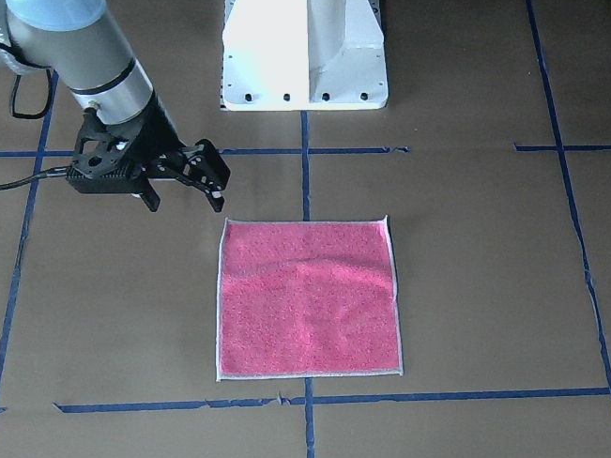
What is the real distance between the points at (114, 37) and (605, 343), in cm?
70.0
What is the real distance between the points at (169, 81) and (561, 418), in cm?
78.9
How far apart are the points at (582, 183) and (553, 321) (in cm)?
25.0
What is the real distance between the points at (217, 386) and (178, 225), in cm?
25.2
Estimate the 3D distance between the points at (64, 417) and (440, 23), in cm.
87.5
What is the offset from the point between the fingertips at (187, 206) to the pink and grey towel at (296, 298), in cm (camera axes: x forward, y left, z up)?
4.6, -13.7, -11.9
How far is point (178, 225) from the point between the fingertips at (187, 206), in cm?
9.9
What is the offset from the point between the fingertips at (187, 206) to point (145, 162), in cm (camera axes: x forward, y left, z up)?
-12.0, 1.5, 2.6
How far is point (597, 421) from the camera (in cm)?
84.1
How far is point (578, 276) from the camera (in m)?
0.93
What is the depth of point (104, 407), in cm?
81.7
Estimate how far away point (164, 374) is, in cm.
84.1
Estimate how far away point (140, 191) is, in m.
0.81
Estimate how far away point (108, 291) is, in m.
0.88
